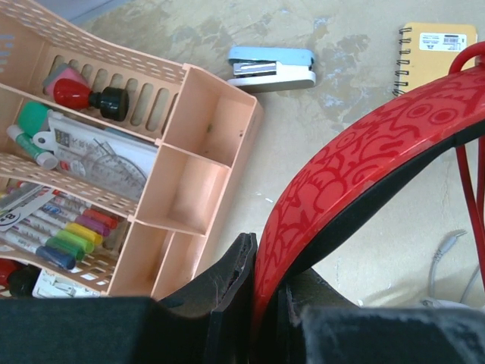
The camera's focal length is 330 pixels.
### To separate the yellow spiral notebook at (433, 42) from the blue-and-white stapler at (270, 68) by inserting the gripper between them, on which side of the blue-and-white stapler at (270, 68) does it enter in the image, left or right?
right

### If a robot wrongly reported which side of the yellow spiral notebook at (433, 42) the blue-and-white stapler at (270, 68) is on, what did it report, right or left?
right

